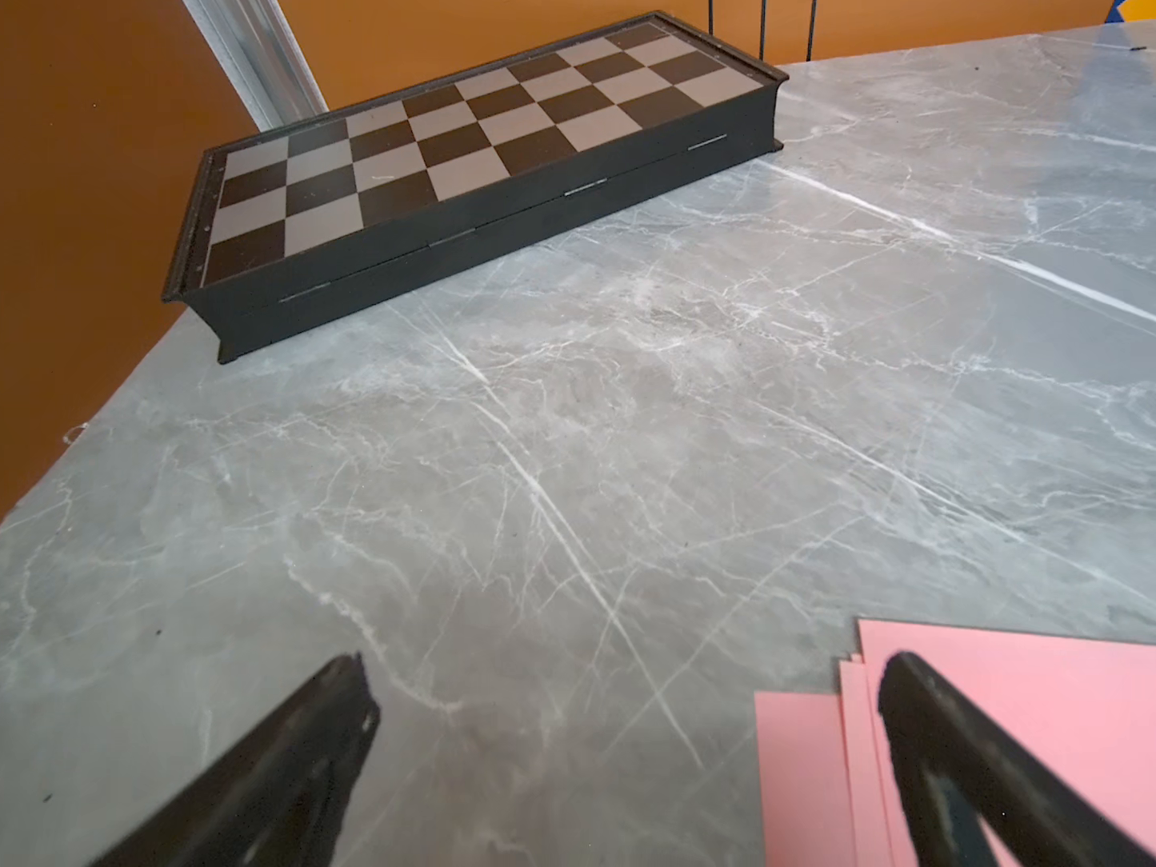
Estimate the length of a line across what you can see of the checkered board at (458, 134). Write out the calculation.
Physical size ≈ 28.9 cm
Opposite edges: (212, 221), (709, 47)
Size in the image = sqrt((709 - 212)^2 + (221 - 47)^2) = 527 px
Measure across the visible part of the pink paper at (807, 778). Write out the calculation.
Physical size ≈ 2.0 cm
Opposite edges: (760, 782), (846, 776)
Size in the image = sqrt((846 - 760)^2 + (782 - 776)^2) = 86 px
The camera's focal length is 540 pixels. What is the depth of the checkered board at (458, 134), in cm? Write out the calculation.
Distance from the camera = focal length * physical size / size in the image = 540 * 28.9 / 527 = 29.6 cm
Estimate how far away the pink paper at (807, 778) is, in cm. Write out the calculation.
Distance from the camera = focal length * physical size / size in the image = 540 * 2.0 / 86 = 12.6 cm
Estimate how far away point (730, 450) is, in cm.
18.6
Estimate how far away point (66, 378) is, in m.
0.274
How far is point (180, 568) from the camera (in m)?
0.186
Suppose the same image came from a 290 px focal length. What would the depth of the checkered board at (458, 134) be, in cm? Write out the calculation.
Distance from the camera = focal length * physical size / size in the image = 290 * 28.9 / 527 = 15.9 cm
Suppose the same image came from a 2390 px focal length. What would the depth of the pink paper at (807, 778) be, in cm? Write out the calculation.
Distance from the camera = focal length * physical size / size in the image = 2390 * 2.0 / 86 = 55.6 cm
